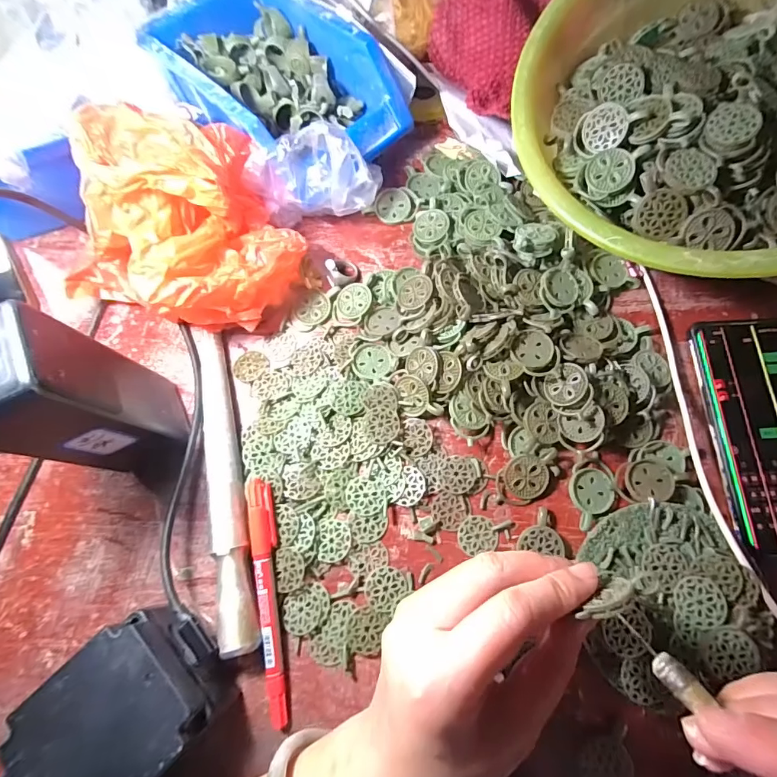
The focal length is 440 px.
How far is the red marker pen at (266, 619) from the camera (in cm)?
26.7
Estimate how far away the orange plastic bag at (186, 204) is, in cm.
31.3
